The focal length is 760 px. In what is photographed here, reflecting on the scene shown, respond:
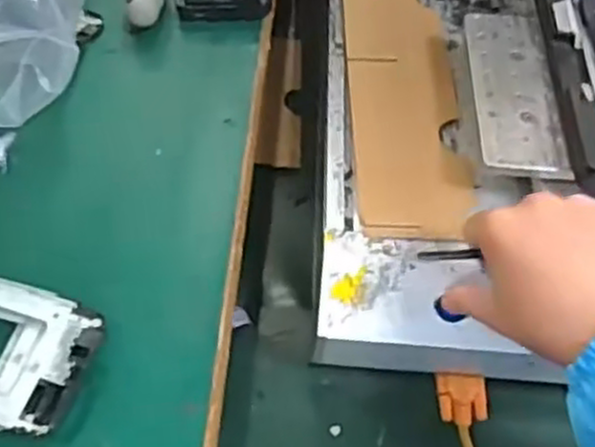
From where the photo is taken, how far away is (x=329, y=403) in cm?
56.1

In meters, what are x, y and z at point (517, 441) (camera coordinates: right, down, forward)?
(0.153, 0.154, 0.554)

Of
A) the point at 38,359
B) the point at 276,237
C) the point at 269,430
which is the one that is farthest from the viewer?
the point at 276,237

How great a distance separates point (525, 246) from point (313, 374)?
218 mm

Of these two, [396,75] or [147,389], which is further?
[396,75]

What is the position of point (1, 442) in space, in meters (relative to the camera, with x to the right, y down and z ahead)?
(-0.151, 0.112, 0.377)

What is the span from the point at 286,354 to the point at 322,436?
65mm

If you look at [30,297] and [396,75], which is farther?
[396,75]

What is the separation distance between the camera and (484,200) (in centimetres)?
52.9

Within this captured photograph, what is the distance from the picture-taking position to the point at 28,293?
0.421 meters

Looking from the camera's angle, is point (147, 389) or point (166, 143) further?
point (166, 143)

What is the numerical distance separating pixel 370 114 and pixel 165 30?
0.563 feet

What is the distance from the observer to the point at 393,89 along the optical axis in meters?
0.585

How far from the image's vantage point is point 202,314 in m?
0.435

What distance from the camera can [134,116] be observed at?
0.527m

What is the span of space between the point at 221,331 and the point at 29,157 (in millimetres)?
188

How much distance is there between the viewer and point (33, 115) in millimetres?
509

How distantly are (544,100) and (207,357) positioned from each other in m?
0.293

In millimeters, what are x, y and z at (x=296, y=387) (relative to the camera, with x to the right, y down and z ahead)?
(-2, 121, 565)

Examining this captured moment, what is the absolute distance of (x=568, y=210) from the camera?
0.414 meters

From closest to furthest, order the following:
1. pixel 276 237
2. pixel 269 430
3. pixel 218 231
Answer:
pixel 218 231 < pixel 269 430 < pixel 276 237

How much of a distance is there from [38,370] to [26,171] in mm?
156

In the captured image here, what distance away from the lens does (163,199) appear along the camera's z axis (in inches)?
19.08
